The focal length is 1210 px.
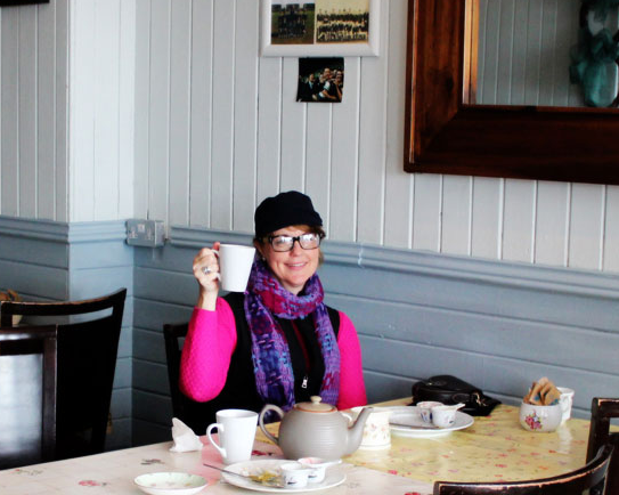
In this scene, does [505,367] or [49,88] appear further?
[49,88]

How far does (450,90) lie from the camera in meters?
3.18

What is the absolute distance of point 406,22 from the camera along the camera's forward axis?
3.29 metres

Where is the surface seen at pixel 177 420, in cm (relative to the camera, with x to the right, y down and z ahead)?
(-27, 36, 249)

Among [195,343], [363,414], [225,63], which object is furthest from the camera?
[225,63]

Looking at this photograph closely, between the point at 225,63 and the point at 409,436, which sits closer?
the point at 409,436

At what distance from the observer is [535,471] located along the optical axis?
243cm

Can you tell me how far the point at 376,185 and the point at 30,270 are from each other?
1.37 metres

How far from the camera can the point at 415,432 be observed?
268 cm

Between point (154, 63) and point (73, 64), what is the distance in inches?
10.4

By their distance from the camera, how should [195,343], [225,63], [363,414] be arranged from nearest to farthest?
1. [363,414]
2. [195,343]
3. [225,63]

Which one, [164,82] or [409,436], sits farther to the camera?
[164,82]

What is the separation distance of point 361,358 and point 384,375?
3.3 inches

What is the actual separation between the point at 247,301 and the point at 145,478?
0.94 meters

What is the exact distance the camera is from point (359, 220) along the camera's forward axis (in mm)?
3459

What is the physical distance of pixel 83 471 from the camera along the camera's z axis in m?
2.30

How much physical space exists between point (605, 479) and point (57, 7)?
8.34ft

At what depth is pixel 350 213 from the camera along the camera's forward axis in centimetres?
348

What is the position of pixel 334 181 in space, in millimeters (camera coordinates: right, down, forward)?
(73, -189, 3511)

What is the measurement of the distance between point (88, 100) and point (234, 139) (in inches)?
21.4

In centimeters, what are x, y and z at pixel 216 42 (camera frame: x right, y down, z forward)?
(-29, -64, 380)

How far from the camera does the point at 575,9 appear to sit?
9.70 ft

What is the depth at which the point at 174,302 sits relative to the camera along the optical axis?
399 centimetres
